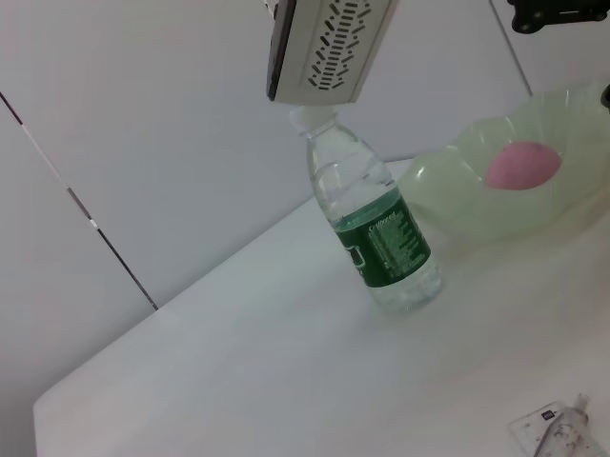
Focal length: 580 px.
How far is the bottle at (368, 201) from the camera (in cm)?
43.7
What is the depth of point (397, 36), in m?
0.722
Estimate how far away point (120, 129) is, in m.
0.819
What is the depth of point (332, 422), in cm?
37.5
